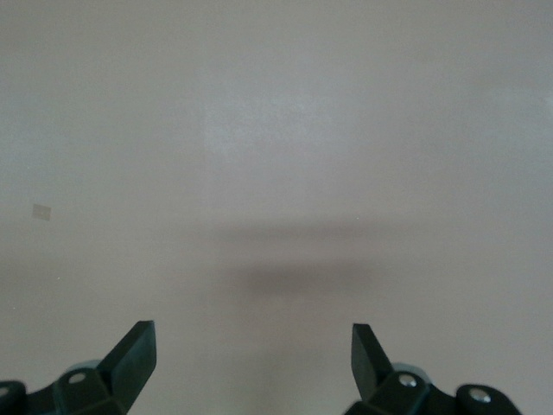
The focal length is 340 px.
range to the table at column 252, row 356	23 in
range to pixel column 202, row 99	21 in
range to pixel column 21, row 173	22 in
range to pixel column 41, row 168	21 in
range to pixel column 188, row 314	23 in
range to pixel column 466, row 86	21 in
